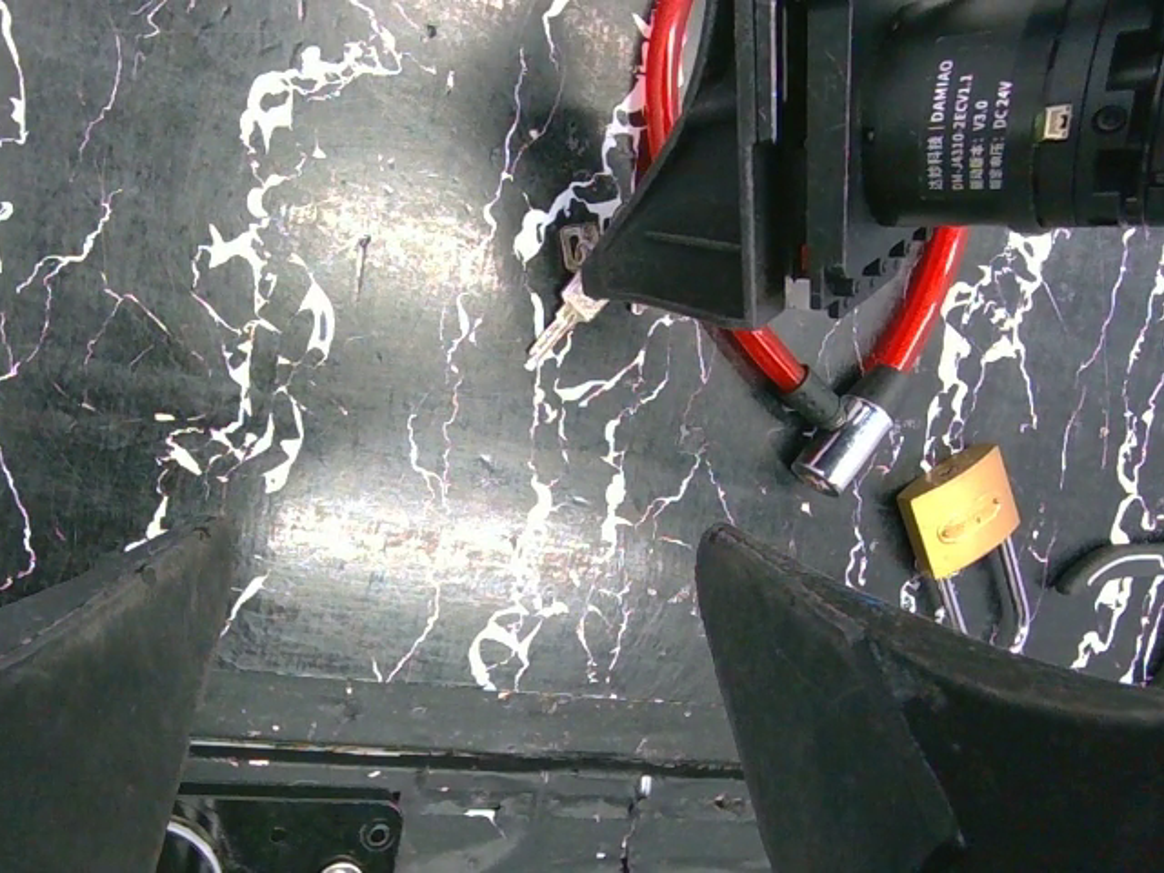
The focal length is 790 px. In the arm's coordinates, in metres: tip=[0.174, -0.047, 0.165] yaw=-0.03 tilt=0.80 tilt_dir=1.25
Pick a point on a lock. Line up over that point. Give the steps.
Lock: at (955, 501)
Where the gripper would land: (348, 443)
Offset right in the image ~ 0.281 m
Offset up in the image ~ -0.034 m
Image right, in the arm's axes = (cos(yaw), sin(yaw)) = (cos(-0.03), sin(-0.03)) = (1.000, -0.030)
Image up, in the arm's axes = (-sin(yaw), cos(yaw)) = (0.030, 1.000)
Move = offset right * image right + offset up * image up = 0.281 * (1.000, -0.030) + (-0.034) * (0.030, 1.000) = (0.280, -0.042) m
Goal = tip + move = (0.174, -0.047) + (0.280, -0.042) = (0.454, -0.089) m
Distance to move = sqrt(0.280**2 + (-0.042)**2) = 0.283 m
Already lined up (within 0.02 m)? 0.283 >= 0.02, so no
